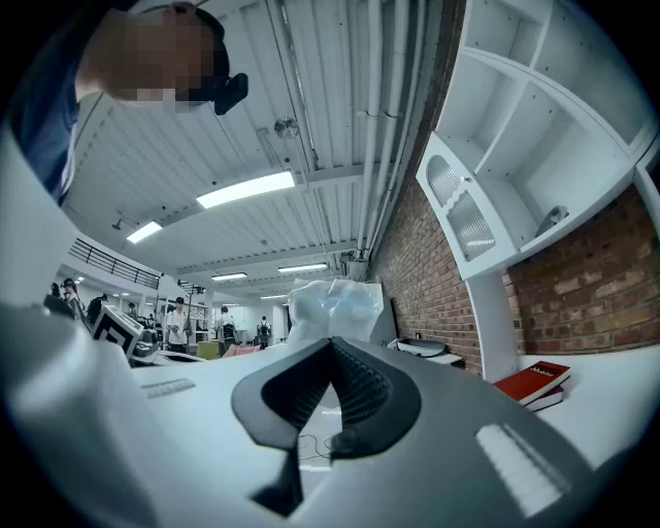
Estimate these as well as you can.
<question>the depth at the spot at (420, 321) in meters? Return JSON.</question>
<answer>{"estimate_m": 1.54}</answer>
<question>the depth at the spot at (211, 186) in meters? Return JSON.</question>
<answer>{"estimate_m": 1.56}</answer>
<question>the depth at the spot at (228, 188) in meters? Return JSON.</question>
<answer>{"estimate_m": 1.31}</answer>
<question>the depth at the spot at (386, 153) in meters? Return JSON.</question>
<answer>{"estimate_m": 1.16}</answer>
